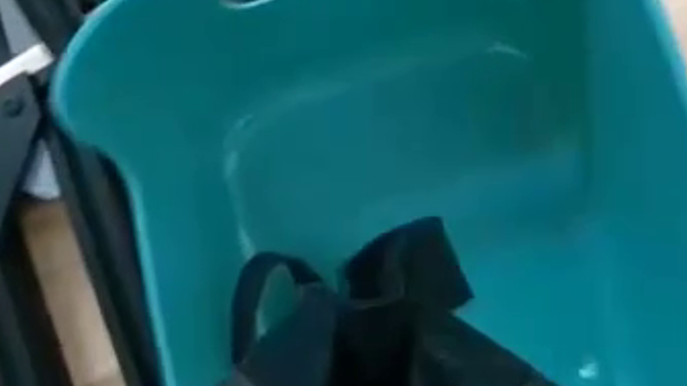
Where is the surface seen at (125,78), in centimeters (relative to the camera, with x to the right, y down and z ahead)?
(-6.0, -3.2, 18.0)

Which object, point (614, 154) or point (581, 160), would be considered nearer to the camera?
point (614, 154)

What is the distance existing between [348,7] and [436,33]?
0.033m

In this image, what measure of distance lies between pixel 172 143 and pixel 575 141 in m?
0.123

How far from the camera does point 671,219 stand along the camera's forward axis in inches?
6.09

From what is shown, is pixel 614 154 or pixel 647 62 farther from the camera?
pixel 614 154

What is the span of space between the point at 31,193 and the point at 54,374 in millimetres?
68

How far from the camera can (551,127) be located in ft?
0.687

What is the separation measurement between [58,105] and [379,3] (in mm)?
95

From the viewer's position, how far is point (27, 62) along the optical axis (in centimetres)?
25.2

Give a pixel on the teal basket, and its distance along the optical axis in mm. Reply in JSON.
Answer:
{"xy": [501, 131], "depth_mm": 213}

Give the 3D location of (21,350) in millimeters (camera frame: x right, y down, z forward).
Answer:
(-117, 57, 233)

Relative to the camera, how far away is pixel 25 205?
0.832 ft

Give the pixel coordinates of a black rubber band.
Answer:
(403, 262)

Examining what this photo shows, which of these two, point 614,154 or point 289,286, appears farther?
point 289,286

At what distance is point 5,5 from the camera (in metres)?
1.258

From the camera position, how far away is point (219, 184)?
22.2cm

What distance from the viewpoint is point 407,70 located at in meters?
0.220

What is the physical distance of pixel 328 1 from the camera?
0.190m
